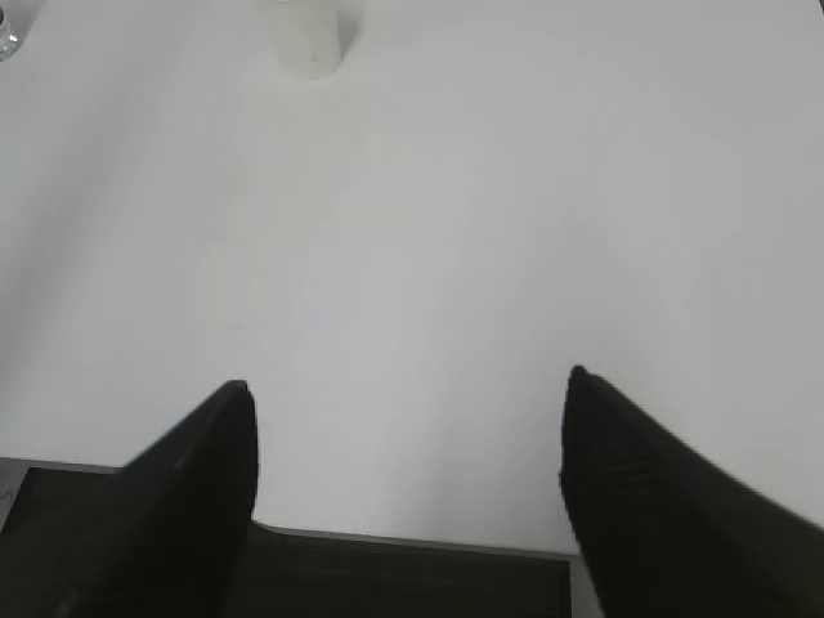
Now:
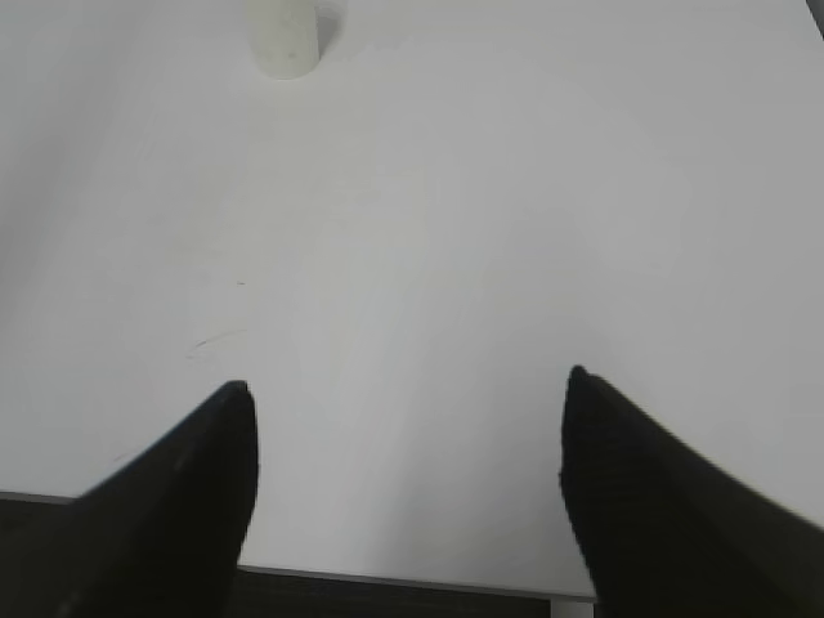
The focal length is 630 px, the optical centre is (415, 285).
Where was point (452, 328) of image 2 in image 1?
[466, 313]
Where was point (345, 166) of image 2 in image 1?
[366, 162]
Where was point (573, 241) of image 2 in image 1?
[582, 230]
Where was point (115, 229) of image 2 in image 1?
[154, 224]
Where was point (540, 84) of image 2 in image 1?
[552, 79]
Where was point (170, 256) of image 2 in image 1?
[205, 249]
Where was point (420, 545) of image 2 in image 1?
[436, 510]
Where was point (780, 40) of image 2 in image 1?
[789, 31]
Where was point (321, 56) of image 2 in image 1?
[342, 57]
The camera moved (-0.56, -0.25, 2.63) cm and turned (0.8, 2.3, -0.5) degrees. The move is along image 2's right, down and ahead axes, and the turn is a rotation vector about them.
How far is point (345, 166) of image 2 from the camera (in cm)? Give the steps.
Same point in image 1: (366, 162)
Lens distortion: small
Without the rotation = (366, 162) rotated by (-0.8, -2.3, 0.5) degrees = (342, 170)
Parallax in y = 170 − 166 = 4 px, too small to triangulate
Depth by eye ≈ 45.9 cm
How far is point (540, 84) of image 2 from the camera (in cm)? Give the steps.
Same point in image 1: (552, 79)
Lens distortion: small
Without the rotation = (552, 79) rotated by (-0.8, -2.3, 0.5) degrees = (527, 91)
Parallax in x = 527 − 540 = -13 px
Pixels from centre = 527 − 415 = 112 px
Depth = (focal length × move right − pixels from centre × move ahead) / parallax = (630 × (-0.56) − 112 × 2.63) / (-13) = (-352.8 − 294.56) / (-13) = -647.36 / (-13) = 49.8 cm
